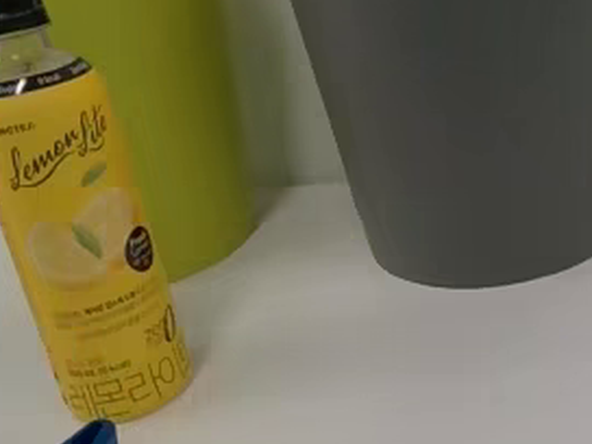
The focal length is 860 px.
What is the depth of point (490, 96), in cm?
42.7
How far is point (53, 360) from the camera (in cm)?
40.2
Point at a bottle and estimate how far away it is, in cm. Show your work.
Pixel: (57, 170)
Endpoints: (1, 221), (132, 175)
Apparent size = √((132 − 1)² + (221 − 175)²) = 139 px
Physical size ≈ 5.9 cm
Depth = focal length × physical size / apparent size = 860 × 5.9 / 139 = 36.5 cm
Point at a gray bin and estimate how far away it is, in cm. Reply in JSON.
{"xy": [466, 48], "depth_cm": 41.5}
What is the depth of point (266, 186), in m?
0.694
